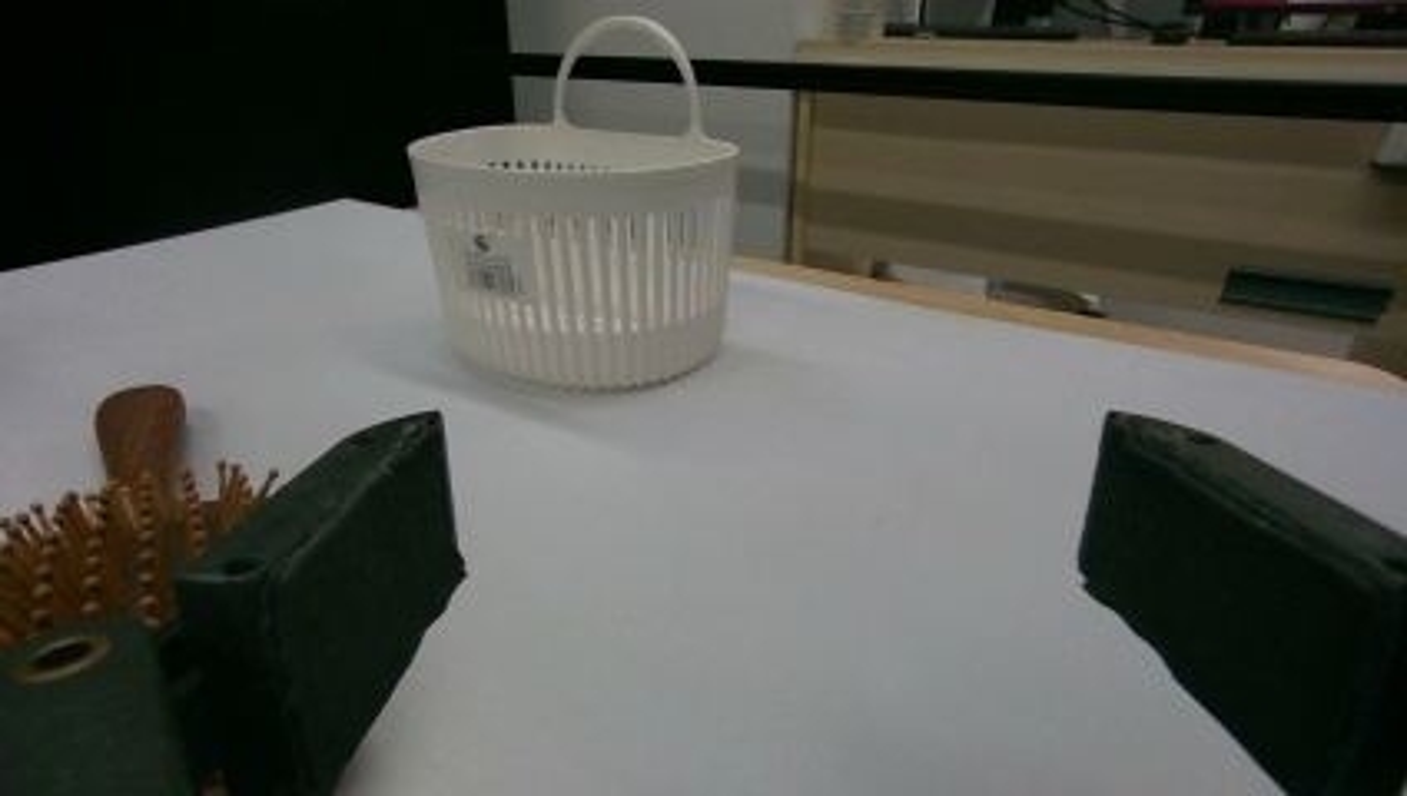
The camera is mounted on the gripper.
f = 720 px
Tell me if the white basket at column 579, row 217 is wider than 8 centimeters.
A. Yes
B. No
A
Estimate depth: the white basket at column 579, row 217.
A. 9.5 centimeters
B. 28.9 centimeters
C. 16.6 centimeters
B
